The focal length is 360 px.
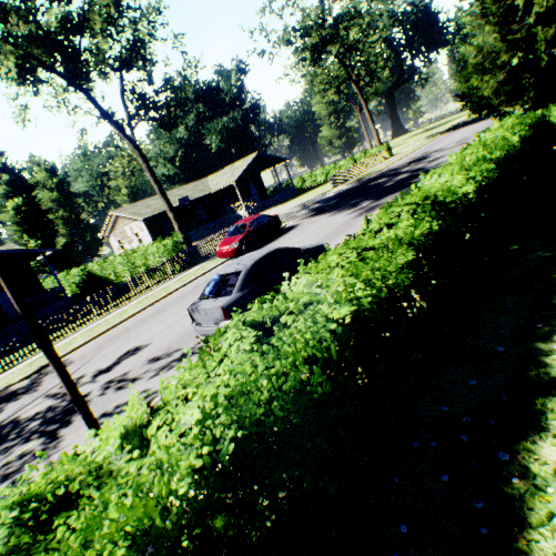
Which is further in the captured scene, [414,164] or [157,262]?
[414,164]

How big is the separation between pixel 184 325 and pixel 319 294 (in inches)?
331

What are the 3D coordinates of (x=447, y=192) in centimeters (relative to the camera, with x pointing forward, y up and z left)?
(683, 159, -311)

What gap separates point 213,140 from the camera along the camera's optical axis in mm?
55677

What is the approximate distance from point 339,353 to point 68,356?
13.6 meters

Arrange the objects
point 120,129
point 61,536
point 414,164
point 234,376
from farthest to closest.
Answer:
point 414,164, point 120,129, point 234,376, point 61,536

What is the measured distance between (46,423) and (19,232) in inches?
2593

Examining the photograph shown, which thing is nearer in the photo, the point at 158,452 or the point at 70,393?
the point at 158,452

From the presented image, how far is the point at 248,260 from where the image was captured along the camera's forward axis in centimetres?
937

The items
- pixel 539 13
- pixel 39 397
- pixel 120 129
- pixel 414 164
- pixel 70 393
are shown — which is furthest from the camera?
pixel 414 164

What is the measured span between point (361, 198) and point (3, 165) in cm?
6120

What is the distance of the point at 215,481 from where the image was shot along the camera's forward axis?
2.32 metres

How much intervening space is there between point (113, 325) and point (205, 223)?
29449 mm

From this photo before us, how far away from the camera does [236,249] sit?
63.3 feet

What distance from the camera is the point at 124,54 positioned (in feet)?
80.9

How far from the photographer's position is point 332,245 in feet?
47.3

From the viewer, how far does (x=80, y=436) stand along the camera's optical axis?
23.5 feet

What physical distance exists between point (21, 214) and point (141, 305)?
54339 mm

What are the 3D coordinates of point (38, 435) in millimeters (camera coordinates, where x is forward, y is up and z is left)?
(7891, -3663, 5593)

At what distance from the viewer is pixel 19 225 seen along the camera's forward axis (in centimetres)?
5855

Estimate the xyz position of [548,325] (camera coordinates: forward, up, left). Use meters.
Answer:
(5.38, -0.68, -3.82)

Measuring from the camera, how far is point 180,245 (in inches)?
872

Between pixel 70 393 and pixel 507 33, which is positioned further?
pixel 507 33
